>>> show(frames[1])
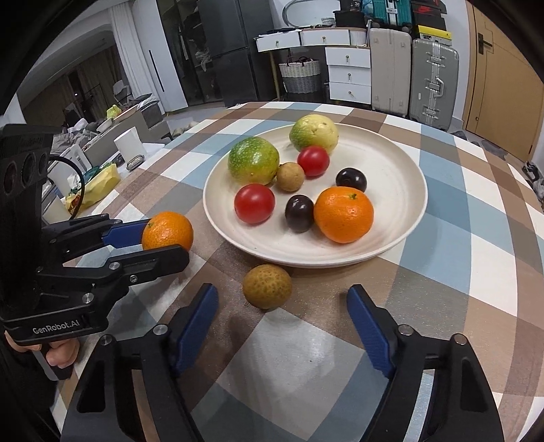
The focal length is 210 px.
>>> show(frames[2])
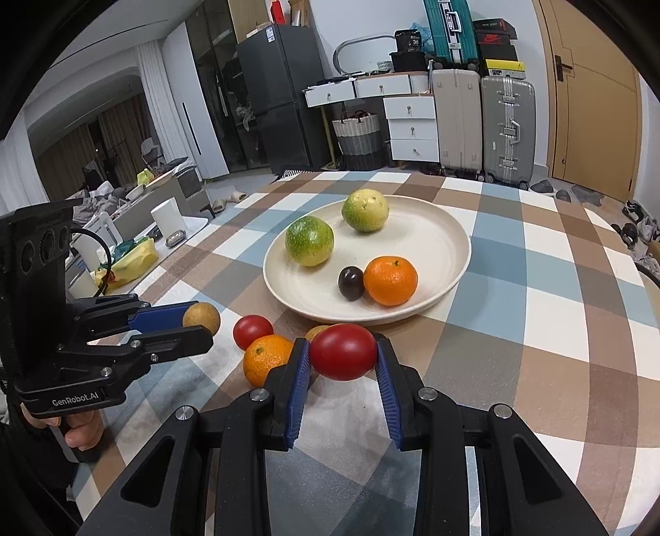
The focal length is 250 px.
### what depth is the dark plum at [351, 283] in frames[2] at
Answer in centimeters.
21.0 centimetres.

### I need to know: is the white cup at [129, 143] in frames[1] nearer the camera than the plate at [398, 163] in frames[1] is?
Nope.

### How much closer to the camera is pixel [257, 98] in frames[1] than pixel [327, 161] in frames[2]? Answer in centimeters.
45.6 centimetres.

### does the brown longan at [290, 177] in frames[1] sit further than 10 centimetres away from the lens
Yep.

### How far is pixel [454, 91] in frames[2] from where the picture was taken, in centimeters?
151.1 centimetres.

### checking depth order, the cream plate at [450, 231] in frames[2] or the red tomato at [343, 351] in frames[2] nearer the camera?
The red tomato.

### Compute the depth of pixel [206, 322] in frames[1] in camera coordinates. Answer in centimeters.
9.2 centimetres.

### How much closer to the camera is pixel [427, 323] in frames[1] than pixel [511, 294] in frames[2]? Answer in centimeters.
8.7 centimetres.

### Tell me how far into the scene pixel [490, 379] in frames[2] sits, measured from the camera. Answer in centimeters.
14.3 centimetres.

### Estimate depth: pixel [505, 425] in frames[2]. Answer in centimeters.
5.6 centimetres.

